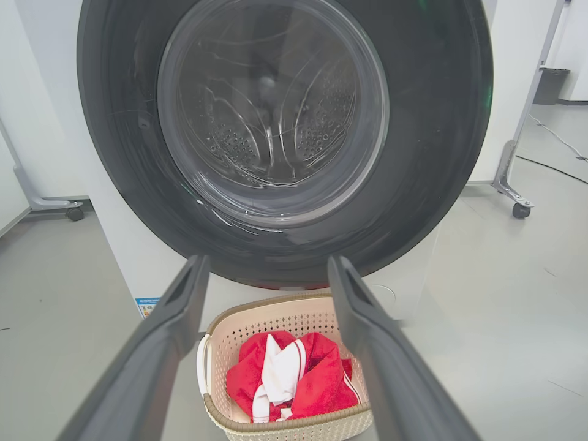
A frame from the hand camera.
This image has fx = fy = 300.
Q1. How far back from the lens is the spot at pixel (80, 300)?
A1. The depth is 733 mm.

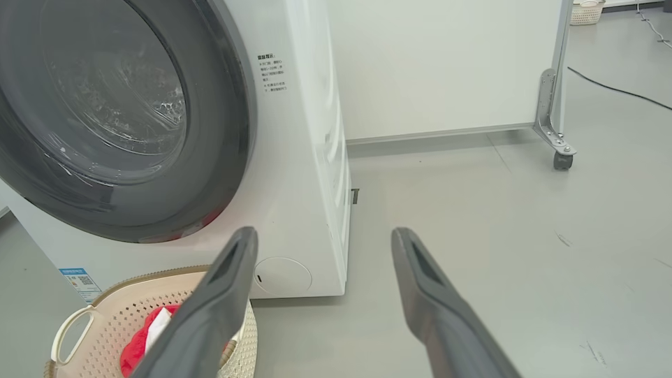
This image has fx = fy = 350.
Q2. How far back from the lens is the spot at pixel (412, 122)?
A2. The depth is 1078 mm.

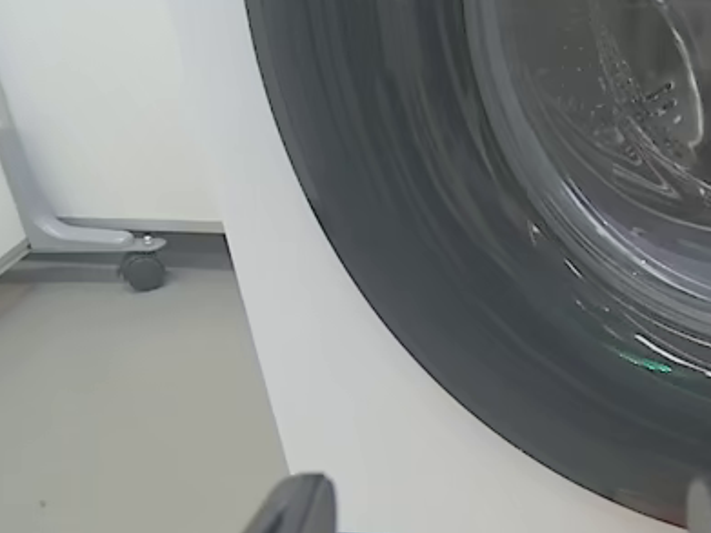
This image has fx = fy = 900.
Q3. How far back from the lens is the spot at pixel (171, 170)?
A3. The depth is 1180 mm.

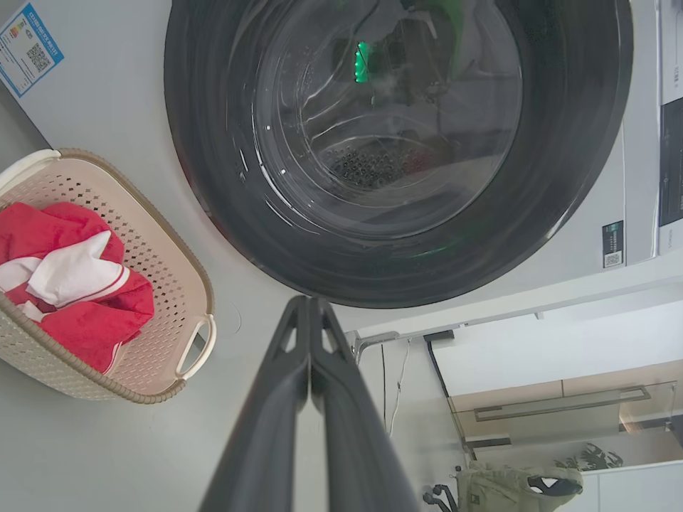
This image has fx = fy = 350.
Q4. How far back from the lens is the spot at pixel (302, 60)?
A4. The depth is 399 mm.

